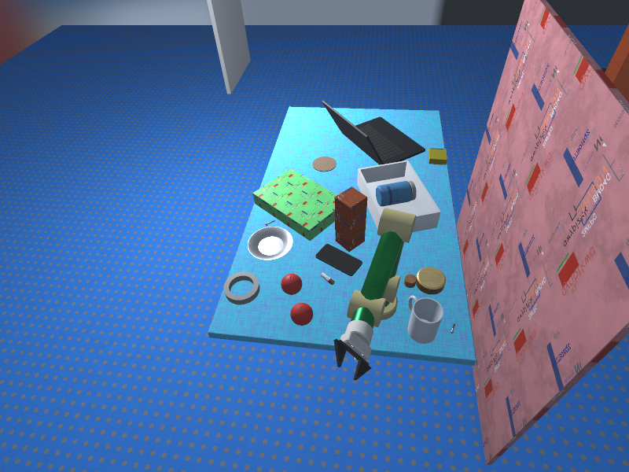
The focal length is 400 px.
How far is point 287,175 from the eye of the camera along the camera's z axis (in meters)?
1.524

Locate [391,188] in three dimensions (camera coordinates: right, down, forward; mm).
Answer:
(273, -169, 1406)

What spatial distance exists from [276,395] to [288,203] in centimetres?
96.8

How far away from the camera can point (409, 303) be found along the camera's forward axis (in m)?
1.109

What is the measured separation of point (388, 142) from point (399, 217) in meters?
0.790

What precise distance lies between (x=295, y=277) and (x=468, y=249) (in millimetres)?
1291

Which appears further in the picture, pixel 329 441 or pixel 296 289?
pixel 329 441

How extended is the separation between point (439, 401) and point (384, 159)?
3.655 ft

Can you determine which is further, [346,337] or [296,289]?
[296,289]

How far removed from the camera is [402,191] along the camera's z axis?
4.611 feet

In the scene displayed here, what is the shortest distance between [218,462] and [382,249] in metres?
1.258

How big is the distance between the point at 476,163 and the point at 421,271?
3.692ft

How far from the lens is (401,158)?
1635mm

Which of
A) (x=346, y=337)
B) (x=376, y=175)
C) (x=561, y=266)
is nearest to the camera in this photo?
(x=346, y=337)

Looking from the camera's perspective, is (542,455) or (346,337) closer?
(346,337)

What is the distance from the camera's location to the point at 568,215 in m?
1.091

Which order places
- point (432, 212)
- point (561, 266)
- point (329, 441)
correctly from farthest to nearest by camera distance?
point (329, 441)
point (432, 212)
point (561, 266)

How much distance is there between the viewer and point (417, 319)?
1.016 metres

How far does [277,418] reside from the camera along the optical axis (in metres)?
1.777

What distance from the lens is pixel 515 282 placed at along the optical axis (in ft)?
4.706

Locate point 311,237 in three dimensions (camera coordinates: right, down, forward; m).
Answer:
(-0.009, 0.007, 1.353)

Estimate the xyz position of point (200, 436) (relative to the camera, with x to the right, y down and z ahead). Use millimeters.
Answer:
(-503, 883, 1737)

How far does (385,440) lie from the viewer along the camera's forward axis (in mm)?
1691
